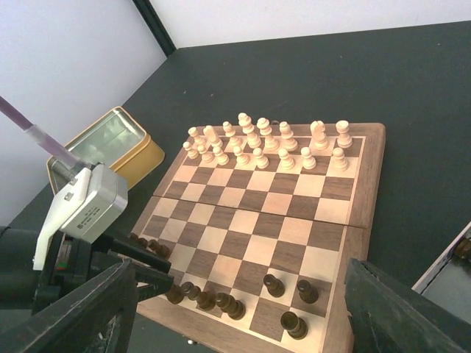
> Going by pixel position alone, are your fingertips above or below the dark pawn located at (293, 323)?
Above.
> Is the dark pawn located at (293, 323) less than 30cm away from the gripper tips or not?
Yes.
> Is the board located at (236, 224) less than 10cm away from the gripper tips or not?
No.
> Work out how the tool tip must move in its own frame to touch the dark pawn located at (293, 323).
Right 4.2cm, down 12.3cm, forward 7.6cm.
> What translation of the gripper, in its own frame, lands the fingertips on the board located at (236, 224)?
Left 0.2cm, down 12.1cm, forward 20.2cm.
